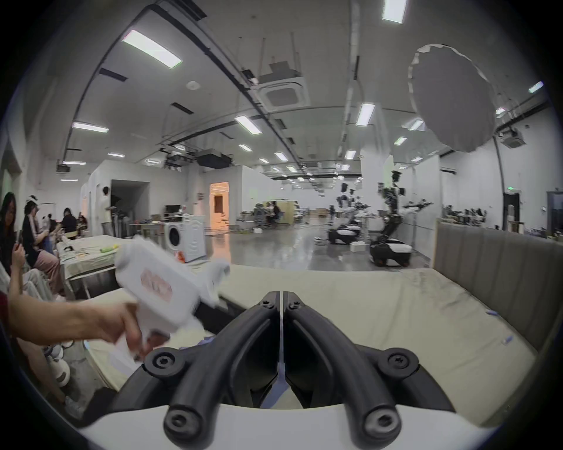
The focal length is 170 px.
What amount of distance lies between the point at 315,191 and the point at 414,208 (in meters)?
6.387

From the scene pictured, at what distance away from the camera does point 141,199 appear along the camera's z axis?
5628mm

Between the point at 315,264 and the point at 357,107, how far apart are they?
21.463 feet

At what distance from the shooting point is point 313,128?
7.261 meters

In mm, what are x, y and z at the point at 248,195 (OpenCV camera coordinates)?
(-1544, -1391, 7741)

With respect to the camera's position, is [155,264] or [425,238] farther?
[425,238]

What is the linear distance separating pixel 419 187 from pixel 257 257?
3537 millimetres

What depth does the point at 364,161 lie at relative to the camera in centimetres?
557.9

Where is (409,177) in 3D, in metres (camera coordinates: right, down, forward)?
(2.803, -1.055, 2.868)

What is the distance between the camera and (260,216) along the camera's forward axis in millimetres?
7218

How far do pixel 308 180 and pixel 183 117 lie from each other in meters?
6.837

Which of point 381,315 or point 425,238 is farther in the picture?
point 425,238

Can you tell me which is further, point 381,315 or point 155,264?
point 381,315

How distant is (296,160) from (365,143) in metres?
3.751

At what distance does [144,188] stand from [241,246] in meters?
5.485

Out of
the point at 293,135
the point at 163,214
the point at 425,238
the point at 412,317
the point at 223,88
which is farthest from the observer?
the point at 293,135

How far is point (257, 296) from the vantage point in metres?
0.786

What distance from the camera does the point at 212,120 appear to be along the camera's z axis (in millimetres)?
6059

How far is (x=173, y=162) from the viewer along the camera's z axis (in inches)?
252.44

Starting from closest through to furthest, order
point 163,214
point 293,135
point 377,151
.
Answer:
point 377,151 < point 163,214 < point 293,135

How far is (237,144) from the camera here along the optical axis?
8.155 meters

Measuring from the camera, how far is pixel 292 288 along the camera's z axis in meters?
0.877

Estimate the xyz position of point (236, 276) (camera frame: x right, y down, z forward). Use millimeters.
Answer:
(-296, 340, 1049)
